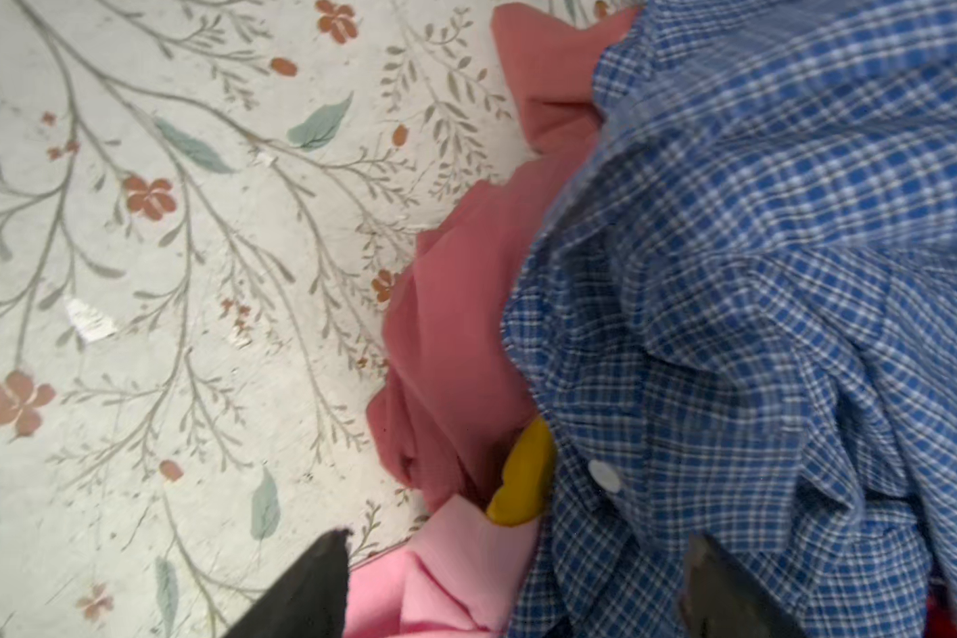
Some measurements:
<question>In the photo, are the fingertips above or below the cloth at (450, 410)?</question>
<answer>below</answer>
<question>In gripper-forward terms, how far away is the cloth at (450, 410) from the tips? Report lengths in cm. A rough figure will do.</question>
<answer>8</answer>
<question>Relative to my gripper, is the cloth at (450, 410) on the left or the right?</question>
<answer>left</answer>
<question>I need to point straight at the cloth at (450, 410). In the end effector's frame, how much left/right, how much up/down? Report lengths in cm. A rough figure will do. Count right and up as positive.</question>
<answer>-3, -3</answer>
